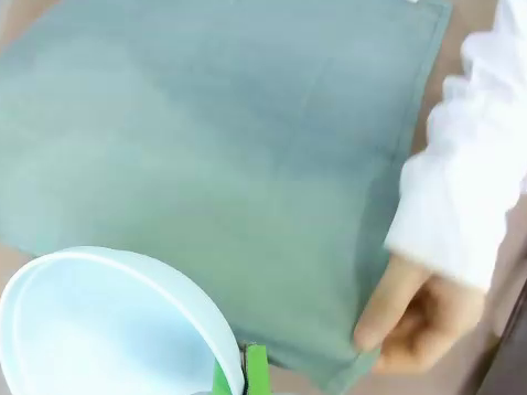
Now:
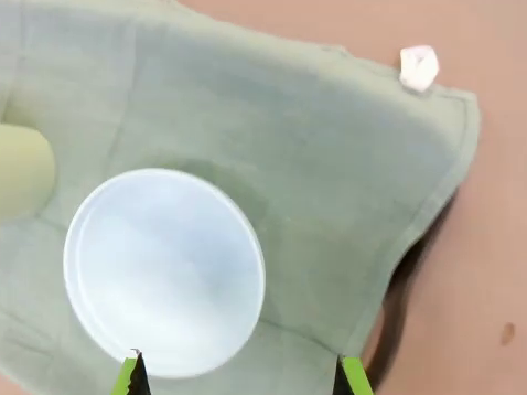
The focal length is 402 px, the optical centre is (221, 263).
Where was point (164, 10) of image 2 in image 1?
[229, 24]
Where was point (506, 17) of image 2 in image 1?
[445, 9]
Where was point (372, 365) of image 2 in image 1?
hidden
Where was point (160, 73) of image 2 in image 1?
[230, 64]
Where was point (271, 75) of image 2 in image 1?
[303, 61]
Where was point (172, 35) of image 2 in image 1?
[237, 40]
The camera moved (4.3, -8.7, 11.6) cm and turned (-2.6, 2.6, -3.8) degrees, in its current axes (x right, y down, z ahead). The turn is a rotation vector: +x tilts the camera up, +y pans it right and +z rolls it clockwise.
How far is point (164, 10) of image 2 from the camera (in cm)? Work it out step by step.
Same point in image 1: (229, 24)
Lens distortion: too large to triangulate
Depth ≈ 21.4 cm
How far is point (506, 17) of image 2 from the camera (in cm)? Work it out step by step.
Same point in image 1: (445, 9)
Lens distortion: too large to triangulate
Depth ≈ 15.1 cm
